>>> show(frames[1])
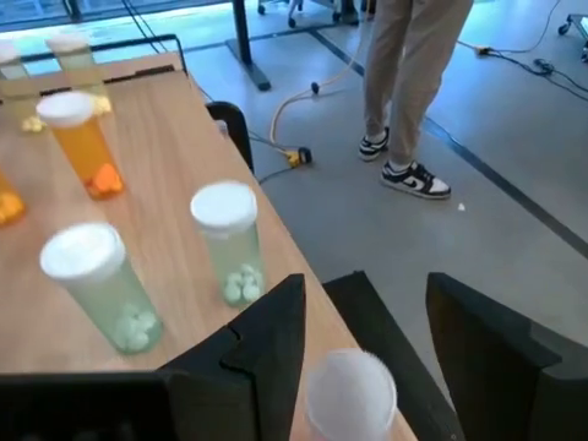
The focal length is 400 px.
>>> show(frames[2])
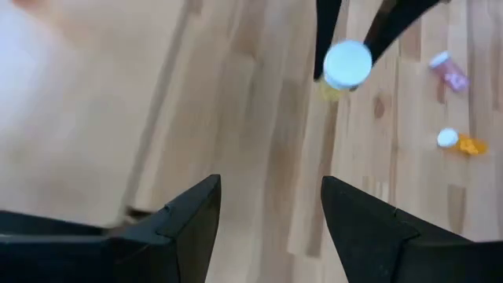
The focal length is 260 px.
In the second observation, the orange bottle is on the right.
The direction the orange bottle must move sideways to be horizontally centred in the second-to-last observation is right.
